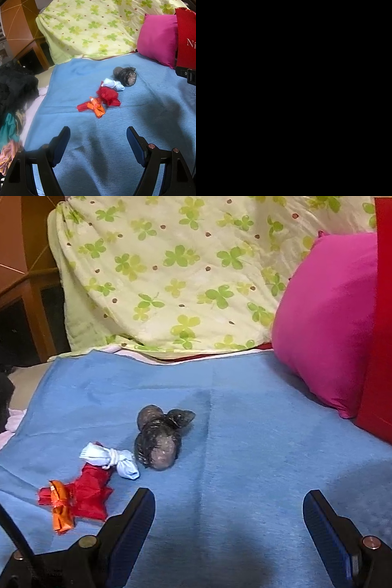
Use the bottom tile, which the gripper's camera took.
Need the farther of the surface at (176,359) and the surface at (344,570) from the camera.
the surface at (176,359)

Let me know the depth of the surface at (39,361). Round it.
~91 centimeters

Is the gap between the camera and the surface at (89,293) smaller than 180 centimeters?
yes

Judging from the image, how far is the surface at (89,293) from the surface at (231,546)? Round it.
~91 centimeters

